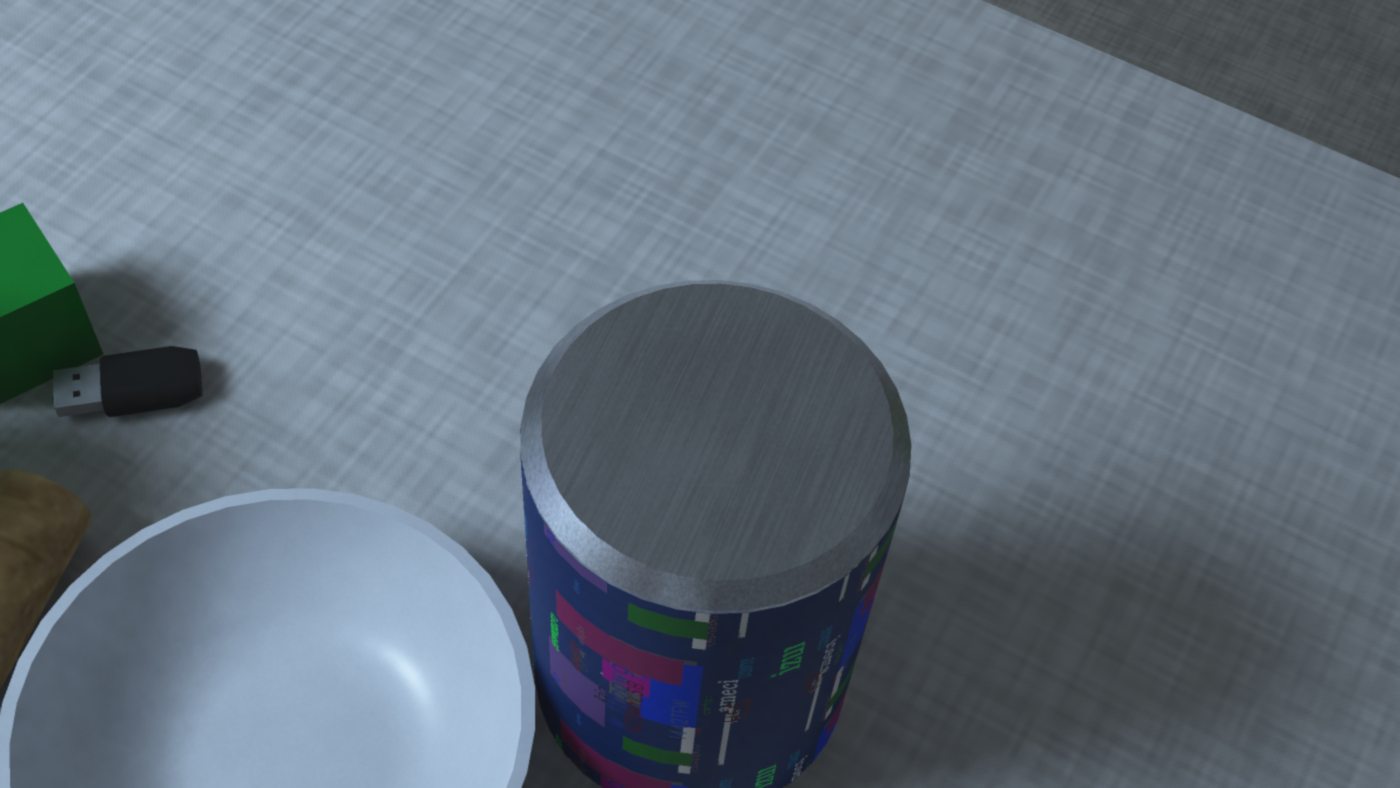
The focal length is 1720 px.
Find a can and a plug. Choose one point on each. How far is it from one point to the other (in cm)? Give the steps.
Can: pixel (705, 532), depth ≈ 30.9 cm
Plug: pixel (130, 383), depth ≈ 44.0 cm
Offset across the image ≈ 14.9 cm
Depth offset = 44.0 - 30.9 = 13.1 cm
Distance = sqrt(offset across the image^2 + depth offset^2) = sqrt(14.9^2 + 13.1^2) = 19.8 cm
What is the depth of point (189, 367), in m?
0.45
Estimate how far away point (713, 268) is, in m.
0.48
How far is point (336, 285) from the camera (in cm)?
47.2
